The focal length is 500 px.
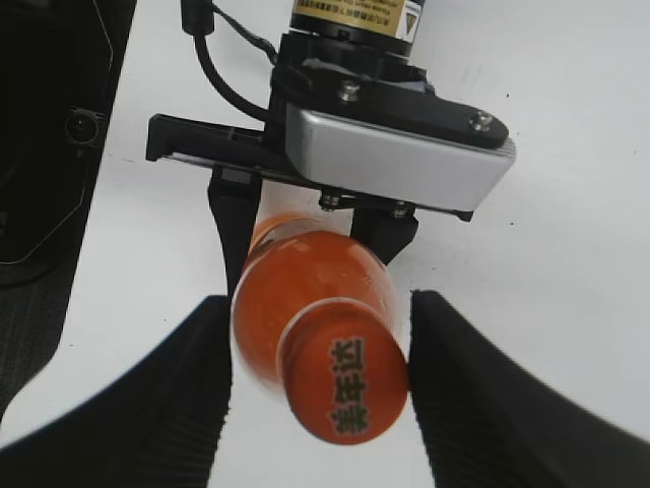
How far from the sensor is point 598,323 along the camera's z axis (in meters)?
0.403

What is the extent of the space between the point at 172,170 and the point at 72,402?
0.170 meters

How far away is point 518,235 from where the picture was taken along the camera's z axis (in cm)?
38.2

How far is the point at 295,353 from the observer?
0.389 feet

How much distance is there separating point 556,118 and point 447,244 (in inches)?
5.09

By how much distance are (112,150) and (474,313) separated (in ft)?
0.932

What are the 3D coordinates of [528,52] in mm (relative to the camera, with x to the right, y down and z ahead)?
(152, -131, 380)

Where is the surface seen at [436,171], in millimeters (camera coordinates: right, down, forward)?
(35, -18, 162)

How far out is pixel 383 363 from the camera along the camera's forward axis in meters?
0.119

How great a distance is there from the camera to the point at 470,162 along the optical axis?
0.161m

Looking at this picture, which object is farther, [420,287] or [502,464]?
[420,287]

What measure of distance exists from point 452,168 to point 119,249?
0.244 meters

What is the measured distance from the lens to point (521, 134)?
38.3 cm

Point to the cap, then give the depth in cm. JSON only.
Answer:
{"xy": [345, 386], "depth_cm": 11.8}

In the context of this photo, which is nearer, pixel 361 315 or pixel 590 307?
pixel 361 315

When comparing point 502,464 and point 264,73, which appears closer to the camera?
point 502,464

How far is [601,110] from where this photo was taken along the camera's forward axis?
389 millimetres

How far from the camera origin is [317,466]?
14.56 inches
